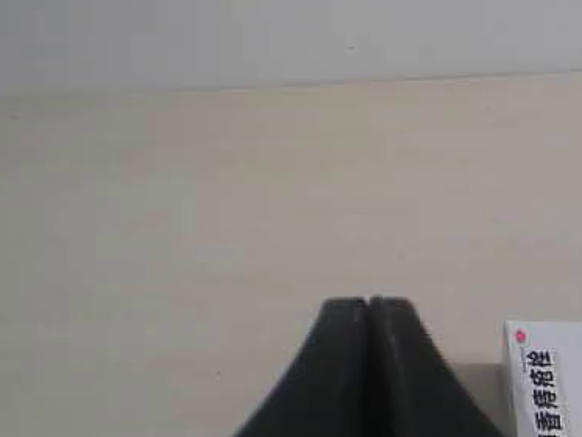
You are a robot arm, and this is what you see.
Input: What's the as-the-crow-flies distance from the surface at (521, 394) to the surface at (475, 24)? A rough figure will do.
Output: I get 40 centimetres.
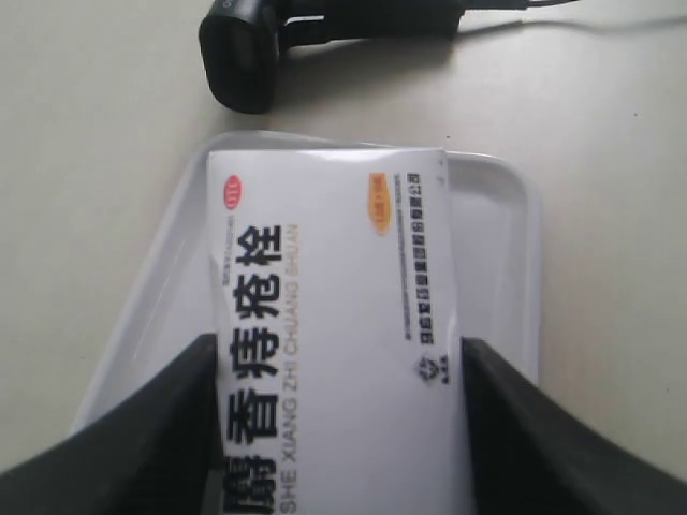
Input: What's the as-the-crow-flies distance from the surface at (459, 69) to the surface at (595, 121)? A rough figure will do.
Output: I get 9 centimetres.
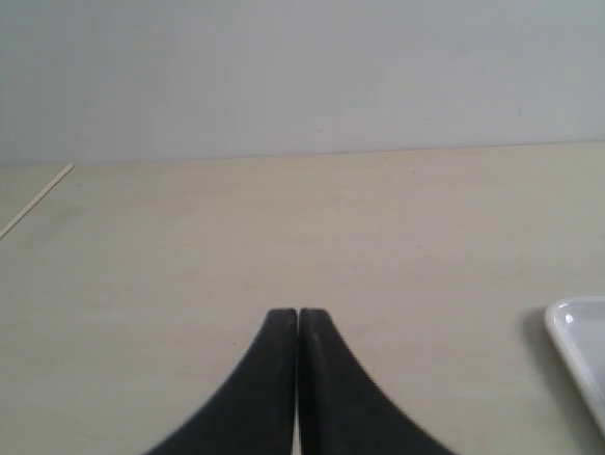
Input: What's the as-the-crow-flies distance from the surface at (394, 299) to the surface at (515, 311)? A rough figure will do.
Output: I get 9 centimetres.
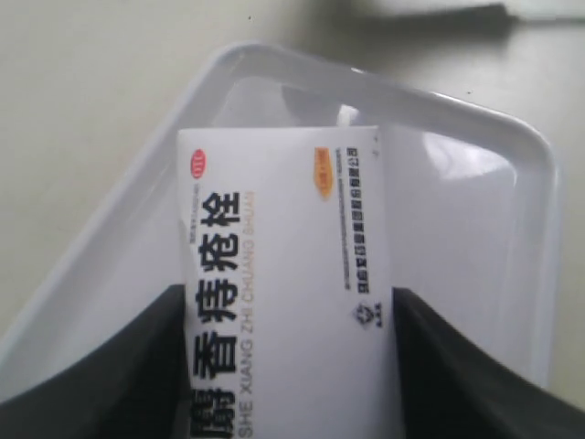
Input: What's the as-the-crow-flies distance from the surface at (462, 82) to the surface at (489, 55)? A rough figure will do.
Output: I get 3 centimetres.
